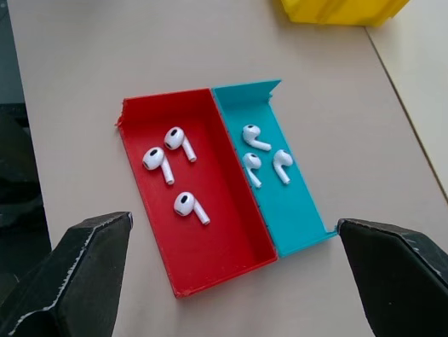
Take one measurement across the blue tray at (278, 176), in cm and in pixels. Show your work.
Real size ≈ 15.1 cm
Endpoints: (245, 84), (304, 248)
Size in the image = √((304 - 245)² + (248 - 84)²) = 174 px
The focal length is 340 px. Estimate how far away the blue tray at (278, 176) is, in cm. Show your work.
Depth = focal length · real size / size in the image = 340 · 15.1 / 174 = 29.5 cm
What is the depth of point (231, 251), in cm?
26.2
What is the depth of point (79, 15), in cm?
29.5
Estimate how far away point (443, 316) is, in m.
0.062
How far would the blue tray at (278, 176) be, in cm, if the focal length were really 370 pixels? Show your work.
Depth = focal length · real size / size in the image = 370 · 15.1 / 174 = 32.1 cm
